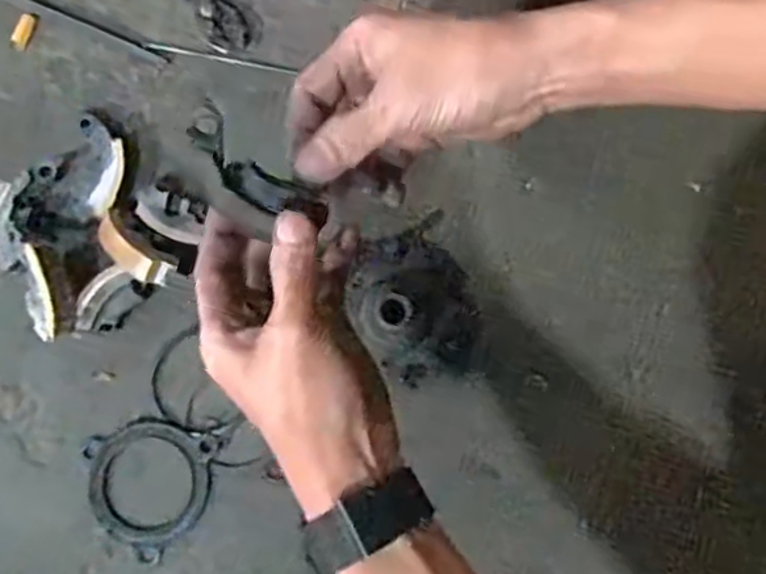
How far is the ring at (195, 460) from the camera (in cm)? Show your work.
Opposite edges: (154, 416), (154, 564)
Real size ≈ 9.2 cm
Apparent size = 564 - 416 = 148 px
Focal length ≈ 760 px
Distance = focal length · real size / apparent size = 760 · 9.2 / 148 = 47.2 cm
